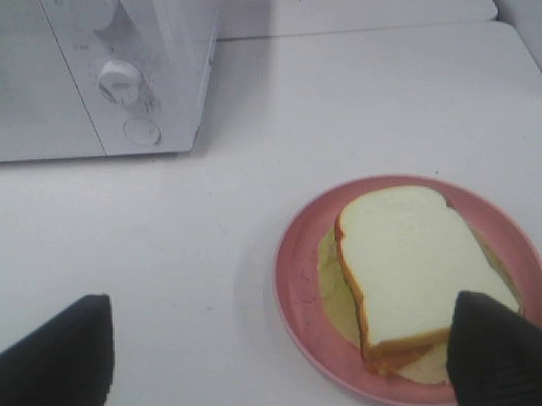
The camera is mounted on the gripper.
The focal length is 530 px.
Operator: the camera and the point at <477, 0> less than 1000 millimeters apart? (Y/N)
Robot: Y
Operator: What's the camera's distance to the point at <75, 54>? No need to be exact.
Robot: 471 millimeters
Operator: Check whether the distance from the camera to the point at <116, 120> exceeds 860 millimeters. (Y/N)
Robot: N
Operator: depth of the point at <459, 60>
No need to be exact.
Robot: 651 millimeters
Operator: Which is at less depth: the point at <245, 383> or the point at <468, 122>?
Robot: The point at <245, 383>
